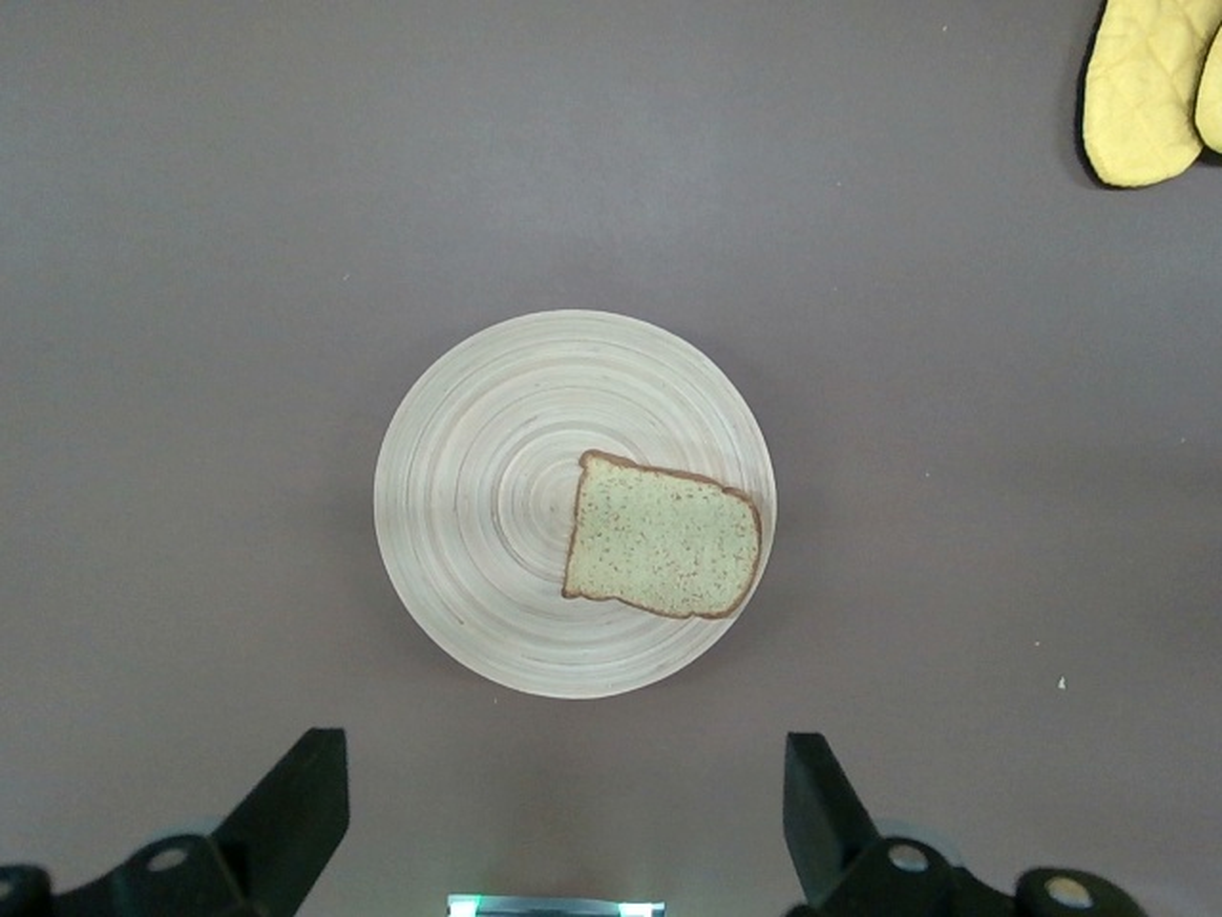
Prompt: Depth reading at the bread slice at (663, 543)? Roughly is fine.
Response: Roughly 0.55 m from the viewpoint.

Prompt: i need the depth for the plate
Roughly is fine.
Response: Close to 0.56 m.

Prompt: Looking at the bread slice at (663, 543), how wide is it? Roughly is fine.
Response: Just about 0.14 m.

